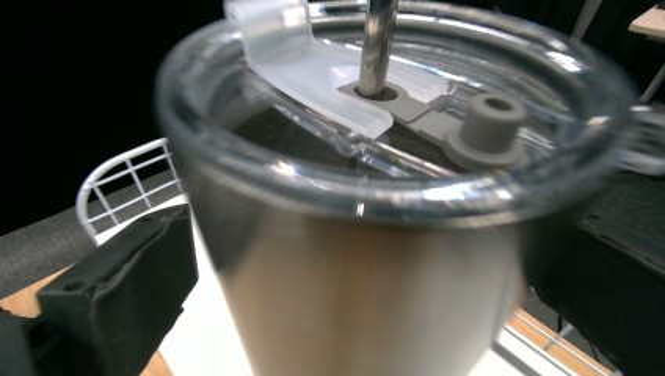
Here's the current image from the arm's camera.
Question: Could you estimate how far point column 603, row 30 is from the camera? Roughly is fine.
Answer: 151cm

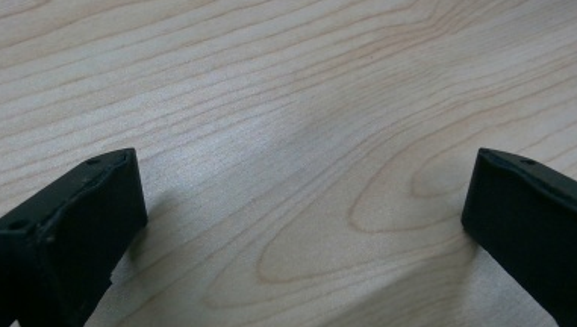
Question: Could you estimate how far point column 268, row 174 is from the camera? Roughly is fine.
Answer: 11cm

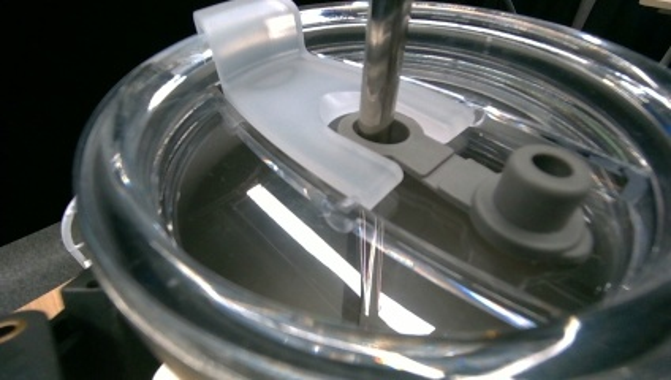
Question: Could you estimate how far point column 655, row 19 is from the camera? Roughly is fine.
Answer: 140cm

